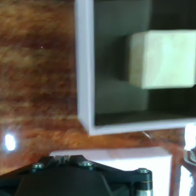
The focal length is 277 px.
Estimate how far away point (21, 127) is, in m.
0.35
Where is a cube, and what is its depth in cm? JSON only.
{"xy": [165, 59], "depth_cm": 29.9}
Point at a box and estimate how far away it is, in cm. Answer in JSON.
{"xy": [84, 61], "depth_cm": 29.9}
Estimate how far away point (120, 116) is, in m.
0.34
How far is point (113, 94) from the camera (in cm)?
36.1
